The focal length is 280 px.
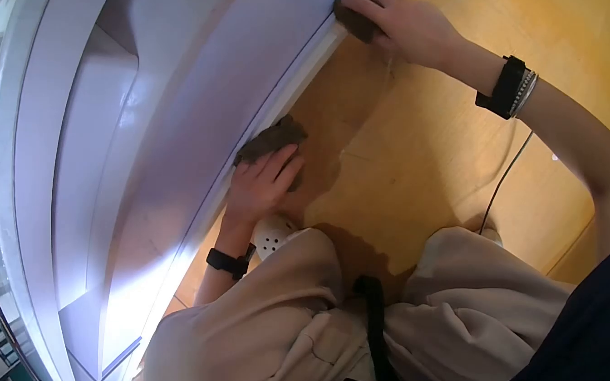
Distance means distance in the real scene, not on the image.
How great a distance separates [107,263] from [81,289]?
0.11m

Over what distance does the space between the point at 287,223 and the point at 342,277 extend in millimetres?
164

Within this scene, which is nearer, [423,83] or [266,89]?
[266,89]

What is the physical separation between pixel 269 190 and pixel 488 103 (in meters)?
0.29

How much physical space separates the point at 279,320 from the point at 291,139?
231 mm

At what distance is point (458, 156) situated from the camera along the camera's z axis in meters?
0.46

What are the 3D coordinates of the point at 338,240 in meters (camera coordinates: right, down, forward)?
(0.067, 0.101, 0.558)

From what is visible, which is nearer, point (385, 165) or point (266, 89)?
point (266, 89)

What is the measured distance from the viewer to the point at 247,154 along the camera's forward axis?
1.160 ft

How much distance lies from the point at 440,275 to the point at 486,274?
10.9 cm

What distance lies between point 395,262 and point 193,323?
437 millimetres

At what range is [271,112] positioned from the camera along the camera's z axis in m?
0.35

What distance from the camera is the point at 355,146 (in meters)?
0.51

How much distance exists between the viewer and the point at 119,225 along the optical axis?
0.666 ft

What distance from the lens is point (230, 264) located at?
1.204 feet

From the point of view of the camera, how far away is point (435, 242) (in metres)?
0.45

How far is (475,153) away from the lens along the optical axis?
1.458 ft

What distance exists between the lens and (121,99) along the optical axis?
0.16 metres

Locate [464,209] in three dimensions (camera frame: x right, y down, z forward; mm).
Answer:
(306, 35, 476)

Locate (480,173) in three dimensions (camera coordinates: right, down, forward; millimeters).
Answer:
(330, -34, 451)
